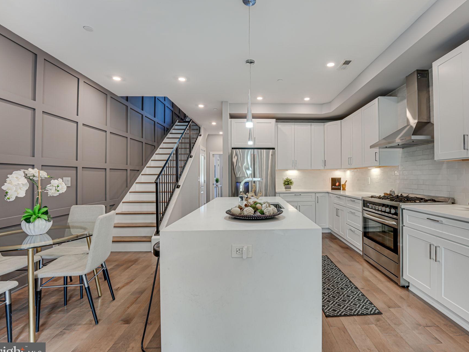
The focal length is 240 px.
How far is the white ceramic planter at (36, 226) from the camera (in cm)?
200.8
